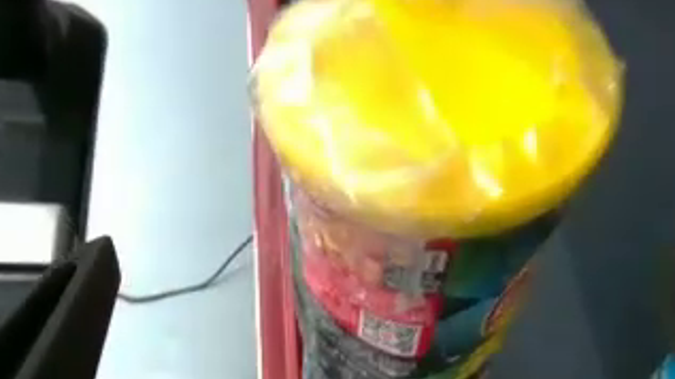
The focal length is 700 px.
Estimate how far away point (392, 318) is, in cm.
14.6
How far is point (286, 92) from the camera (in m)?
0.12
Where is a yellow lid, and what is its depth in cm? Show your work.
Location: (439, 71)
Edge pixels: (256, 96), (620, 96)
Size in the image = 620 − 256 = 364 px
Actual size ≈ 6.6 cm
Distance from the camera = focal length × actual size / size in the image = 700 × 6.6 / 364 = 12.7 cm
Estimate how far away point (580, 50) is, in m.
0.13
